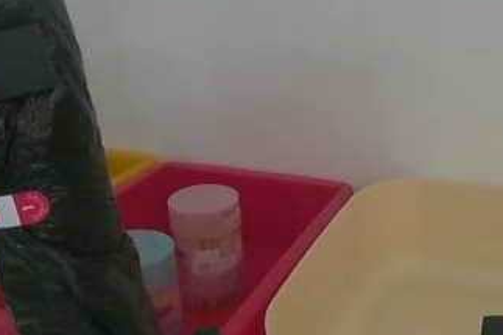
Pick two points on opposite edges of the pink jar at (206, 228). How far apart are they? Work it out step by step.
True span ≈ 8.6 cm
Opposite edges: (202, 186), (214, 307)
Span in pixels = sqrt((214 - 202)^2 + (307 - 186)^2) = 122 px
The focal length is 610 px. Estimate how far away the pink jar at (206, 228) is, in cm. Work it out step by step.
Depth = focal length * true span / span in pixels = 610 * 8.6 / 122 = 43.0 cm
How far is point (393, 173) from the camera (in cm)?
49.1
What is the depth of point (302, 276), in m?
0.364
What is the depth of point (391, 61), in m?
0.456
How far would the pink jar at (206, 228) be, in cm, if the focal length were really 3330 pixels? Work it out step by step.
Depth = focal length * true span / span in pixels = 3330 * 8.6 / 122 = 234.7 cm
